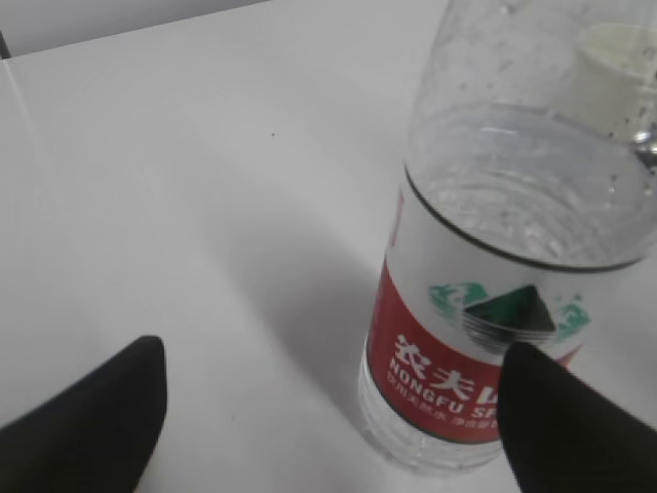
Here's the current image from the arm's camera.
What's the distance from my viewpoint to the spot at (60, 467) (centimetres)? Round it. Estimated at 7 cm.
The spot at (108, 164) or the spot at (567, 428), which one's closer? The spot at (567, 428) is closer.
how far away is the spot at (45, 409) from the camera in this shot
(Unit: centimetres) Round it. Around 8 cm.
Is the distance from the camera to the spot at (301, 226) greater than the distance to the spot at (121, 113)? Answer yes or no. No.
